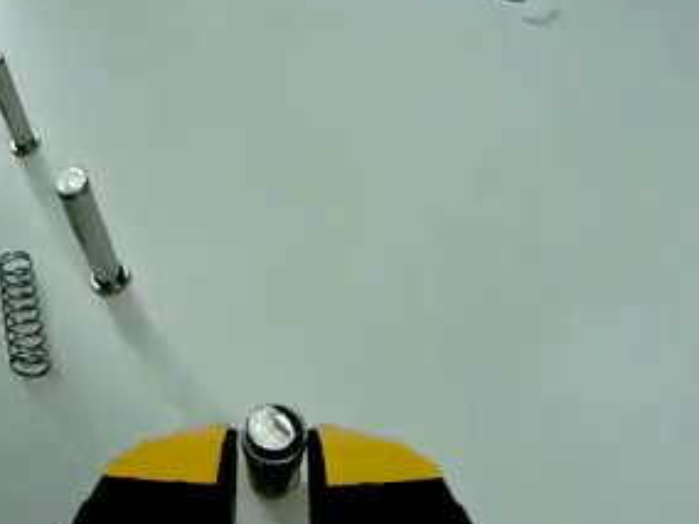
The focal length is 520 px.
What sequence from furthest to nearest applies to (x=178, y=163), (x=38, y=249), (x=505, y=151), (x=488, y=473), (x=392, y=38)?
1. (x=392, y=38)
2. (x=505, y=151)
3. (x=178, y=163)
4. (x=38, y=249)
5. (x=488, y=473)

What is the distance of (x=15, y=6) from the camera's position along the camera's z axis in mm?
316

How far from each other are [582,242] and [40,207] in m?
0.257

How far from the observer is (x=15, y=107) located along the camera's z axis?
0.672 ft

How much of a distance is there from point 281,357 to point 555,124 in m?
0.212

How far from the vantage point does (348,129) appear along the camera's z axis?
262 mm

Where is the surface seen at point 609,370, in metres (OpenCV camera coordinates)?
(0.109, 0.048, 0.196)

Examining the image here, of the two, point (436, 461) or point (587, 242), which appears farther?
point (587, 242)

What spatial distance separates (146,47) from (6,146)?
113mm

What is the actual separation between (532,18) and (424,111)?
18.0cm

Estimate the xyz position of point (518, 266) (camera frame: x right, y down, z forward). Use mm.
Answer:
(75, 4, 222)

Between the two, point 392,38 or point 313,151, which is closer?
point 313,151

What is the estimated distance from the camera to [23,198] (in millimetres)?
211

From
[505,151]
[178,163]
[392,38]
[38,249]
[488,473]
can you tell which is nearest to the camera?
[488,473]

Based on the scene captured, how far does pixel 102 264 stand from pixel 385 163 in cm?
14.0

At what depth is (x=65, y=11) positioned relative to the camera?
0.313 meters

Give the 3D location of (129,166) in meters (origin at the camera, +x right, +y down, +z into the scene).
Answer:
(-0.106, -0.045, 0.230)

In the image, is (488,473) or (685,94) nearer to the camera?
(488,473)

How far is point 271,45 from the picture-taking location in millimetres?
302

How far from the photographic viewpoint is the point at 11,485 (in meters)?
0.140

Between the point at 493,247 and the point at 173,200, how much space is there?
145 mm

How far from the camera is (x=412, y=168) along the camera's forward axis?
25.0 cm

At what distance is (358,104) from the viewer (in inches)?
10.81
